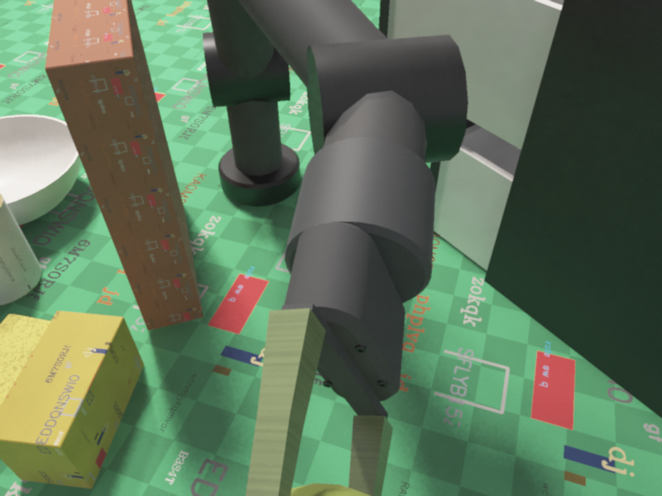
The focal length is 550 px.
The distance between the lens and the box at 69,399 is 0.42 m.
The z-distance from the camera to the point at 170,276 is 0.52 m.
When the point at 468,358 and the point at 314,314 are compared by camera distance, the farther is the point at 468,358.
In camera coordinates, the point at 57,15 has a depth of 0.42 m.
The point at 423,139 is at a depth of 0.32 m.
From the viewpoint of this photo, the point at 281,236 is 0.66 m away.
